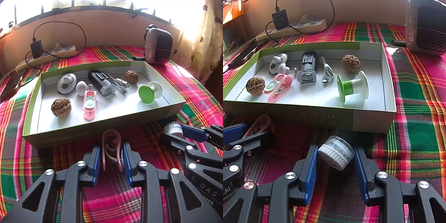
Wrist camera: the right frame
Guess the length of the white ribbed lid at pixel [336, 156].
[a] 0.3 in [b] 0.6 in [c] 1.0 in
[c] 1.0 in
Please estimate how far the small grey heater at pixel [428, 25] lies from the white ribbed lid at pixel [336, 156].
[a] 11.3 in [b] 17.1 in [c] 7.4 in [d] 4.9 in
[a] 11.3 in
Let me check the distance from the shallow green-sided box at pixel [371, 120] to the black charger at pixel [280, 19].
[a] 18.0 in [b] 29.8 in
[a] 18.0 in
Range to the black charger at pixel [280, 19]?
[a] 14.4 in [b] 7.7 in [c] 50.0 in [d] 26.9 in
[a] 14.4 in
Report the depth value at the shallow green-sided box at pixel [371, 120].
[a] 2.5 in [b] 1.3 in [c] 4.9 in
[c] 4.9 in
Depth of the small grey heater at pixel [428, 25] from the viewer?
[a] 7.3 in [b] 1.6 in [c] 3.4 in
[a] 7.3 in
